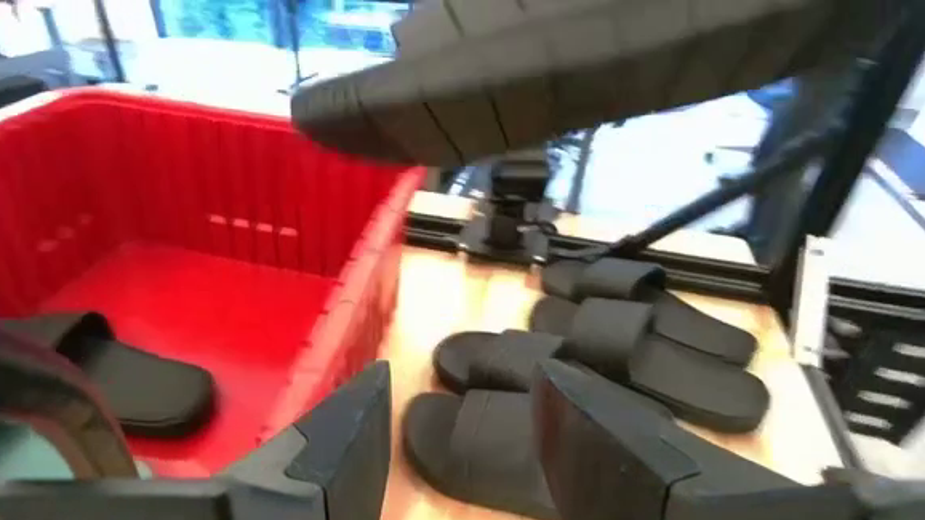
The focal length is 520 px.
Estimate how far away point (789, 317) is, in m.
0.65
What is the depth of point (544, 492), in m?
0.41
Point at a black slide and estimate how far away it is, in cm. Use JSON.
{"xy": [156, 391], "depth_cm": 48.0}
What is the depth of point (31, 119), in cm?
54.5
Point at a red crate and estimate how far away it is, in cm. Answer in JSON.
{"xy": [152, 210], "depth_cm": 68.1}
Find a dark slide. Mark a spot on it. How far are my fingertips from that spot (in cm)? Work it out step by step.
Where the fingertips would meet: pixel (466, 383), depth ≈ 11.0 cm
Dark slide: pixel (711, 392), depth ≈ 51.0 cm
Ahead = object depth - fingertip depth = 51.0 - 11.0 = 40.0 cm
Right of the fingertips ≈ 28.0 cm
Down from the fingertips ≈ 8.0 cm
Straight-line distance = sqrt(ahead^2 + right^2 + down^2) = sqrt(40.0^2 + 28.0^2 + 8.0^2) = 49.5 cm
